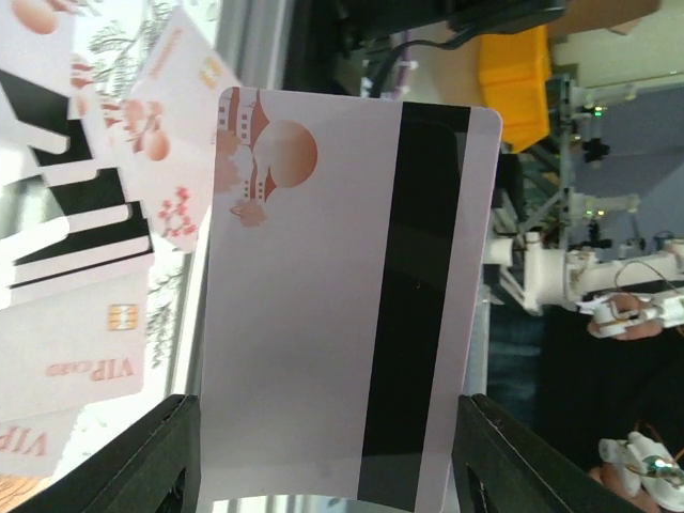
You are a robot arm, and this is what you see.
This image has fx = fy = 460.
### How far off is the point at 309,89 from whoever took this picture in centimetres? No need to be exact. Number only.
25

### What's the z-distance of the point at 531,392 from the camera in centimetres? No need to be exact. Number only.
86

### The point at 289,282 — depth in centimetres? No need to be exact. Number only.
9

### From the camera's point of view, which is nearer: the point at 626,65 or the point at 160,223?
point at 160,223

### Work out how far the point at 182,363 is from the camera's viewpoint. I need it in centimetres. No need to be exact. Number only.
18

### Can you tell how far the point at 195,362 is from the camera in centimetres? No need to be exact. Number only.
19

